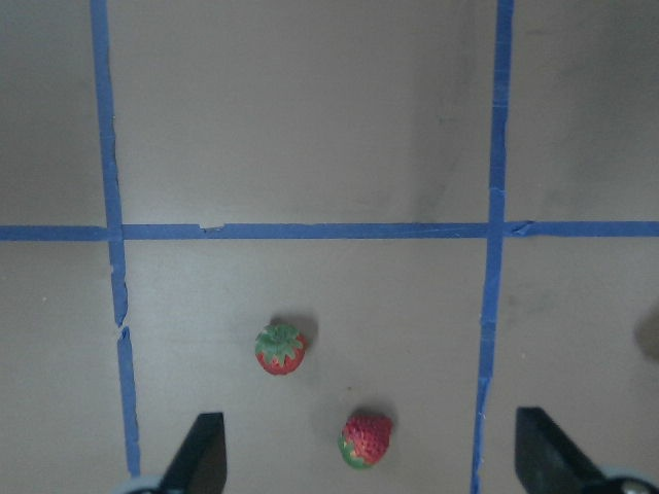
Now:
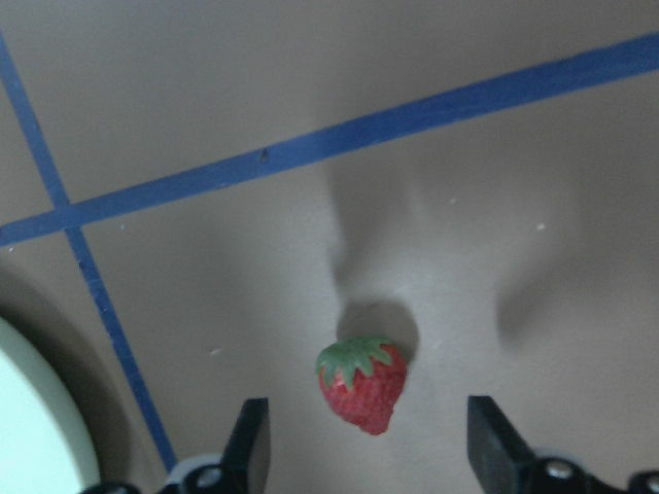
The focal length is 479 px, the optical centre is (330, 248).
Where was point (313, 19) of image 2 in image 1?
out of view
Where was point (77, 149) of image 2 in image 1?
out of view
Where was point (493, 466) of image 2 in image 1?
on the gripper
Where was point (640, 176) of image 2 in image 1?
[90, 283]
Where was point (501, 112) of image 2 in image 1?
[32, 241]
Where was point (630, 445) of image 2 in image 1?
[88, 418]
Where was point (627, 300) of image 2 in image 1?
[85, 340]
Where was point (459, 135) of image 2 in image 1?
[12, 246]
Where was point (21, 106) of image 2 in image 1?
out of view
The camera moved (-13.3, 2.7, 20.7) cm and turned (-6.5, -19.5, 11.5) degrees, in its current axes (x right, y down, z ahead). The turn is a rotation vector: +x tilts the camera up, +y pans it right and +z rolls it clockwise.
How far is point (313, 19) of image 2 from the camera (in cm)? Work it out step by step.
Same point in image 1: out of view, so can't triangulate
Depth ≈ 15.2 cm
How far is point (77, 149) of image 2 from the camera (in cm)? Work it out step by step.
Same point in image 1: out of view, so can't triangulate
Depth ≈ 19.4 cm
